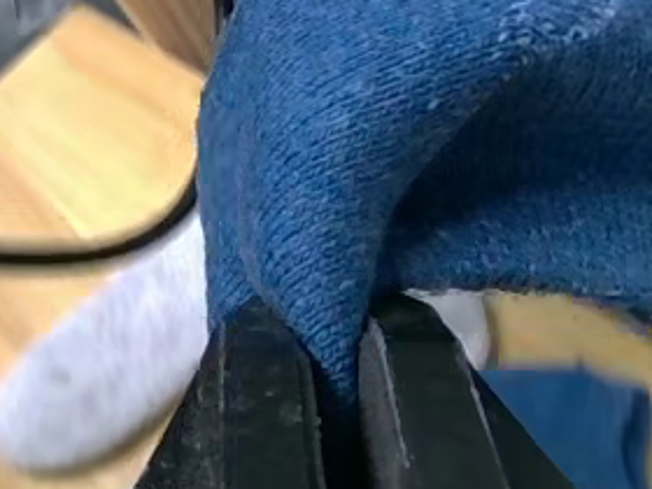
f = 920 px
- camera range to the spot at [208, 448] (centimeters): 6.8
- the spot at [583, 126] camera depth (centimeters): 9.1
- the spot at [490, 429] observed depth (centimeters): 7.2
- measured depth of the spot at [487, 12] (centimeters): 8.4
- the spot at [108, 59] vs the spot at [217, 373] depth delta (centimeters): 42.4
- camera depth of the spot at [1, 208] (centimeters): 45.8
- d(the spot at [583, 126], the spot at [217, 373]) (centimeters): 4.3
